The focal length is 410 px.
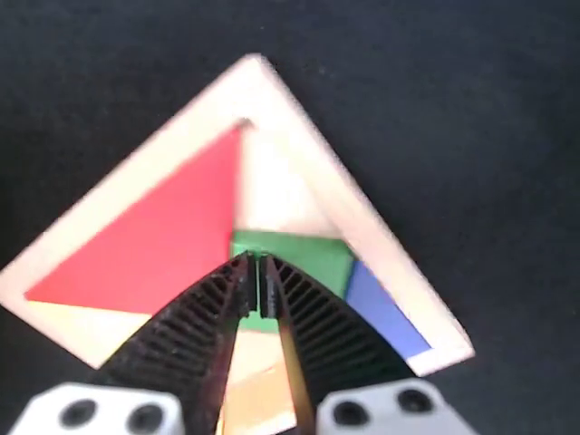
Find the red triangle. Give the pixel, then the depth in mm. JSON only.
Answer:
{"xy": [155, 236], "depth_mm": 130}

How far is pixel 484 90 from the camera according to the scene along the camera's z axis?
108 mm

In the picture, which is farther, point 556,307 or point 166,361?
point 556,307

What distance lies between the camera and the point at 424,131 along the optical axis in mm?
114

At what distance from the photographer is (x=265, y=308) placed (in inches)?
4.67

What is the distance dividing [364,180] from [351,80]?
3.0 centimetres

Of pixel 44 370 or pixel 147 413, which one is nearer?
pixel 147 413

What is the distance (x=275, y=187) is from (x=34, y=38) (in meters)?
0.073

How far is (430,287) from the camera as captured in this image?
0.140m

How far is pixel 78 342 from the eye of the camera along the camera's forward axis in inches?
6.25

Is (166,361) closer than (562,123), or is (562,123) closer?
(166,361)

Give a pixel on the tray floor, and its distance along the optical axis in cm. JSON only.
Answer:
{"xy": [273, 186], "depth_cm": 12.3}

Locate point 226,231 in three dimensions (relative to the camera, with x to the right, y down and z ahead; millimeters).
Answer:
(-19, 7, 130)

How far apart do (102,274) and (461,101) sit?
0.123 metres

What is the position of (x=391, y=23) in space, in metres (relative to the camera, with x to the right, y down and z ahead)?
(0.026, -0.045, 0.100)

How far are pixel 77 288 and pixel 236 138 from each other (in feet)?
0.263

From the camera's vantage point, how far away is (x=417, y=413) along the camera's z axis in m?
0.075

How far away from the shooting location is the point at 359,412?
76 mm

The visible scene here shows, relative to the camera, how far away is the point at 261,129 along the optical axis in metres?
0.111
